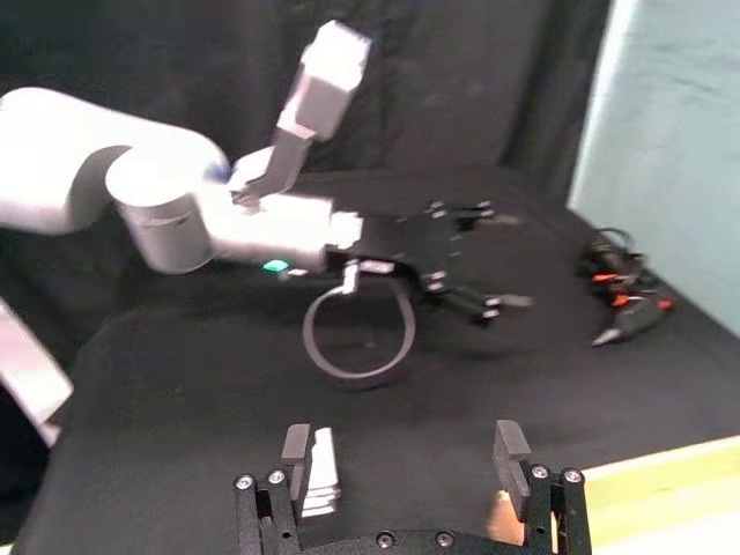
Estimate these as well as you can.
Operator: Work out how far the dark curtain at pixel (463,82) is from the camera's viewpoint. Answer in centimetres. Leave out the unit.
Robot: 79
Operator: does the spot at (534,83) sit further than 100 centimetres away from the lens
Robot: no
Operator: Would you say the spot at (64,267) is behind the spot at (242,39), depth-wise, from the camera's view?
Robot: yes
